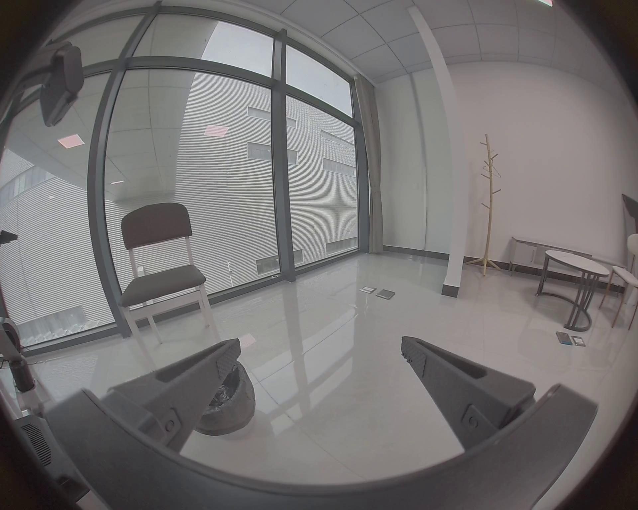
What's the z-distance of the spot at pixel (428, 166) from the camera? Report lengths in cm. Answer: 202.3 centimeters
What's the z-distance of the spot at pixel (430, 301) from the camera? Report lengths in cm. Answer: 116.8 centimeters
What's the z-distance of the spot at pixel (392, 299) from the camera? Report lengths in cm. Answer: 127.1 centimeters
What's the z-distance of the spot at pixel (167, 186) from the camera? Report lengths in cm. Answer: 95.5 centimeters
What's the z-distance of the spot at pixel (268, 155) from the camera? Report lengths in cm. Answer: 150.0 centimeters
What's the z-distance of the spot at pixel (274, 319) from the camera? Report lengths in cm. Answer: 109.6 centimeters
